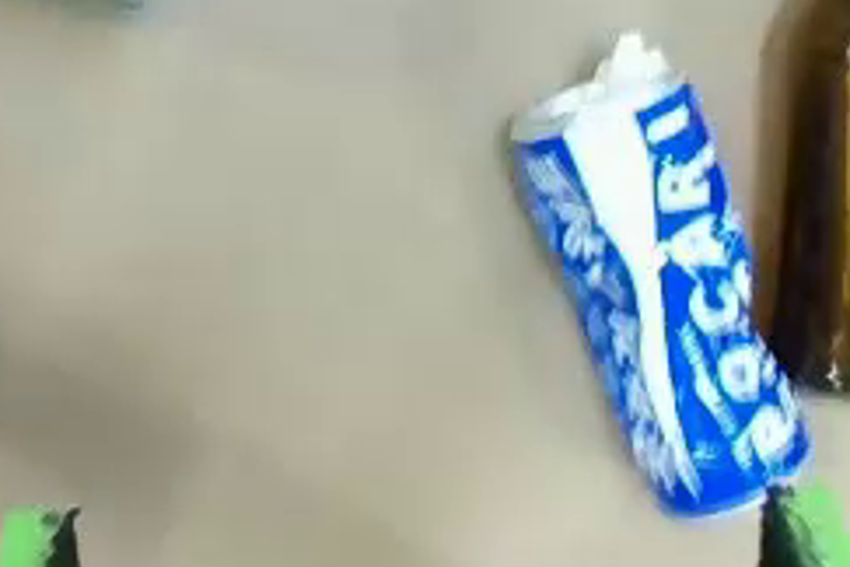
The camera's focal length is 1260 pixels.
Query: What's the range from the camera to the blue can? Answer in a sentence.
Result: The range from the camera to the blue can is 32.8 centimetres.
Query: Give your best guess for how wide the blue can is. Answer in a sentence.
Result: The real-world width of the blue can is close to 5.1 centimetres.
